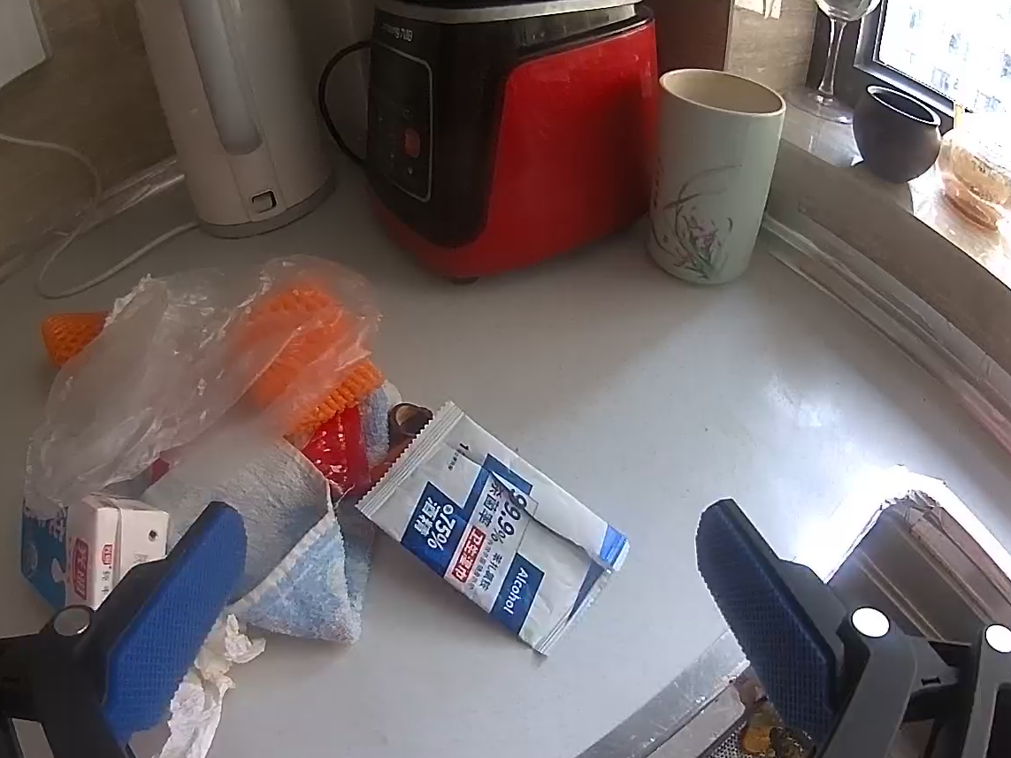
How wide is the blue-and-white alcohol wipe packet near (488, 523) where the fingers would close on it? Tell me briefly.
Around 6.6cm, I'd say.
What's the camera depth reading for the ceramic cup near (719, 124)? Tell me briefly.
Roughly 27.6cm from the viewpoint.
